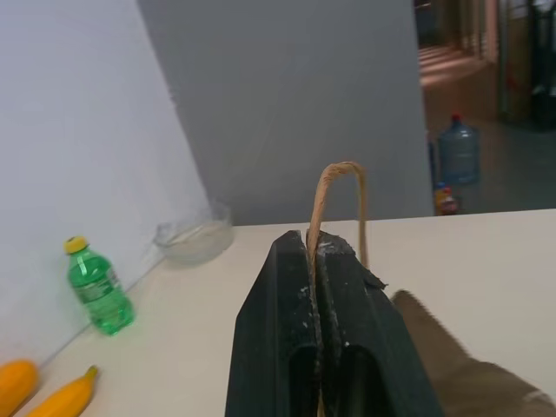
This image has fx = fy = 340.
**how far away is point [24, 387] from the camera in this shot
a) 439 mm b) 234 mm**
a

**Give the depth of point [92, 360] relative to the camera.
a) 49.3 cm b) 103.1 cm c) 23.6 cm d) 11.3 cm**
a

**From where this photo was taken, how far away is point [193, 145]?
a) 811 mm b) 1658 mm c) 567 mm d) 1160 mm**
a

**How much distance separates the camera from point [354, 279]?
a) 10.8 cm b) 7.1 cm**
b

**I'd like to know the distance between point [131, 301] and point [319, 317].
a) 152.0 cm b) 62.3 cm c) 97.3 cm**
b

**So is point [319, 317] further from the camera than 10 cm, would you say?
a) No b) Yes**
a

